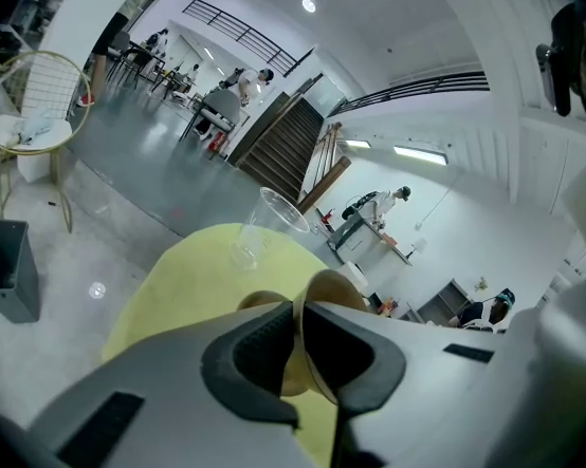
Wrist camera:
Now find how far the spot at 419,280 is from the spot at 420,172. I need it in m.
2.05

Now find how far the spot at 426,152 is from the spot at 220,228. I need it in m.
2.89

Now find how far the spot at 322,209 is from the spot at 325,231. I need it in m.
1.44

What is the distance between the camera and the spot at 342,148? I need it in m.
5.07

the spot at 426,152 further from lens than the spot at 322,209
No.

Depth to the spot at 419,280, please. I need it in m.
1.72

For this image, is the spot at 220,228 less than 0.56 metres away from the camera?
Yes.

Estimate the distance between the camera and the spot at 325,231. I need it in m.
3.20

